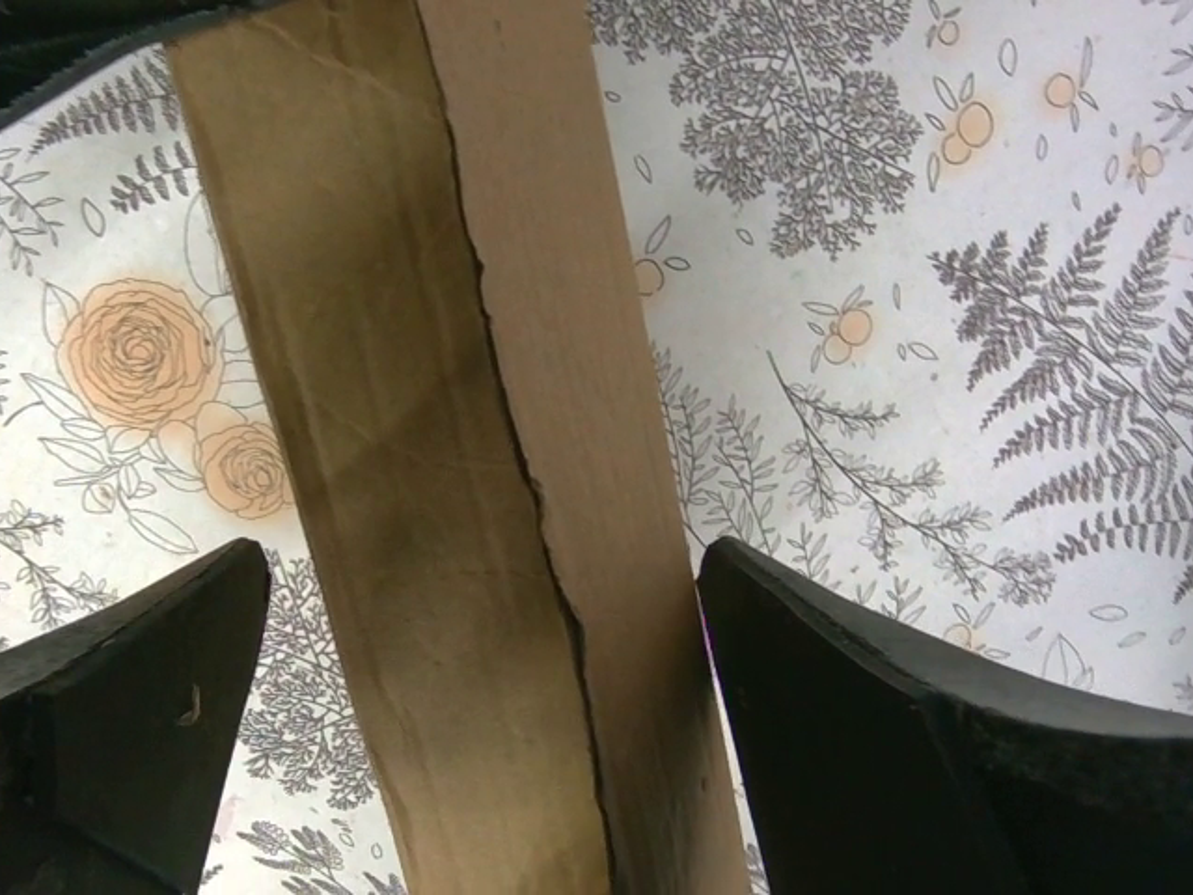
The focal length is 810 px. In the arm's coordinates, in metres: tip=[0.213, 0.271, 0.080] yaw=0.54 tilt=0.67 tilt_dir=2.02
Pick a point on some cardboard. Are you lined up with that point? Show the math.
Cardboard: pixel (399, 125)
Spot straight below the gripper: (482, 555)
Error right in the picture: about -0.012 m
Error up in the picture: about 0.070 m
Picture right, in the arm's axes = (cos(yaw), sin(yaw)) = (cos(0.54), sin(0.54)) = (0.858, 0.514)
Picture up, in the arm's axes = (-sin(yaw), cos(yaw)) = (-0.514, 0.858)
Move = error right * picture right + error up * picture up = -0.012 * (0.858, 0.514) + 0.070 * (-0.514, 0.858) = (-0.046, 0.054) m
New position = tip + move = (0.213, 0.271) + (-0.046, 0.054) = (0.167, 0.325) m
Length of the move = sqrt((-0.046)^2 + 0.054^2) = 0.071 m
Lined up (within 0.02 m)? 0.071 >= 0.02, so no
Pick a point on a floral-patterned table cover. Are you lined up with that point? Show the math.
Floral-patterned table cover: pixel (947, 185)
Spot straight below the gripper: (482, 555)
Error right in the picture: about 0.131 m
Error up in the picture: about 0.074 m
Picture right, in the arm's axes = (cos(yaw), sin(yaw)) = (cos(0.54), sin(0.54)) = (0.858, 0.514)
Picture up, in the arm's axes = (-sin(yaw), cos(yaw)) = (-0.514, 0.858)
Move = error right * picture right + error up * picture up = 0.131 * (0.858, 0.514) + 0.074 * (-0.514, 0.858) = (0.074, 0.131) m
New position = tip + move = (0.213, 0.271) + (0.074, 0.131) = (0.287, 0.402) m
Length of the move = sqrt(0.074^2 + 0.131^2) = 0.150 m
Lined up (within 0.02 m)? 0.150 >= 0.02, so no
